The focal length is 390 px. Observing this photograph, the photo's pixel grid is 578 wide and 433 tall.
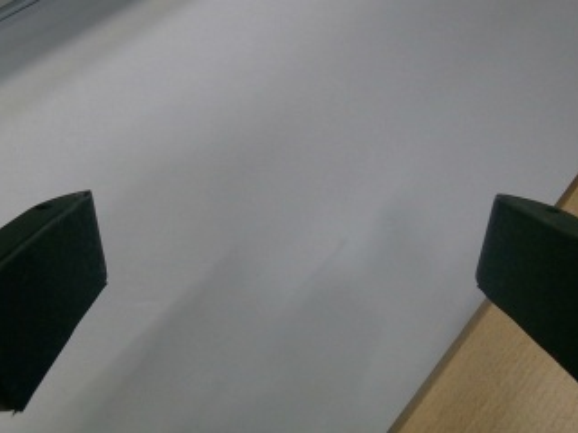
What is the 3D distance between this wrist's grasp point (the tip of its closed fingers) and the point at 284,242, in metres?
0.023

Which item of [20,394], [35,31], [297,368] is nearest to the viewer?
[20,394]

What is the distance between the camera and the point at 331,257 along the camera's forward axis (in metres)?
0.134

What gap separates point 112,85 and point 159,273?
0.309ft

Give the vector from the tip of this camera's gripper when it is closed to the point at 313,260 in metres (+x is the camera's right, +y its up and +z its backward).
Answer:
(0.005, -0.008, -0.020)

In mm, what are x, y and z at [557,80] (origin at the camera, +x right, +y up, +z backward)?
(117, 60, -179)

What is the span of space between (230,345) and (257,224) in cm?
4.2

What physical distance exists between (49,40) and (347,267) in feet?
0.582

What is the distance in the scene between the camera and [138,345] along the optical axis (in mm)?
116

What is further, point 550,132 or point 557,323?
point 550,132

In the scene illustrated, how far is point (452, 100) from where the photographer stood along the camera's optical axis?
0.562ft

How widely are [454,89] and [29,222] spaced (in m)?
0.169

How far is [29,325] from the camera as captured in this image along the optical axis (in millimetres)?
66

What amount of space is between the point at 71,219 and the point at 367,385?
0.091m

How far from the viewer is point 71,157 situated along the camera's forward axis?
149mm

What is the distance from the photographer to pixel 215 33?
0.610ft

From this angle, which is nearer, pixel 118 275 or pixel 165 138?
pixel 118 275

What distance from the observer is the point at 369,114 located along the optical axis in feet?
0.543

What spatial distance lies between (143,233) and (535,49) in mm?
192

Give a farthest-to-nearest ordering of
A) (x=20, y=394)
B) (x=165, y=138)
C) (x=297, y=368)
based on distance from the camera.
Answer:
(x=165, y=138)
(x=297, y=368)
(x=20, y=394)

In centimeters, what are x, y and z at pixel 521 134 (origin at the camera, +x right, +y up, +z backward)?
(9.3, 3.3, -16.4)

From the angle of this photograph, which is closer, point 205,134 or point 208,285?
point 208,285

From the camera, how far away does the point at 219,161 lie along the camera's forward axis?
151mm

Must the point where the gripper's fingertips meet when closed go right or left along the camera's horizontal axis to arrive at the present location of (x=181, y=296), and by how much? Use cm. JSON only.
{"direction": "left", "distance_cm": 3.8}

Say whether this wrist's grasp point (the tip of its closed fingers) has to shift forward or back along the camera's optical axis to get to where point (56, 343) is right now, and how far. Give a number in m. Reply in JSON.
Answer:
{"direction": "back", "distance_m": 0.040}

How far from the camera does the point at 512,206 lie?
0.080 m

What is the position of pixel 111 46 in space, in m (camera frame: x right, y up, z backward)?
(-0.085, 0.082, -0.180)
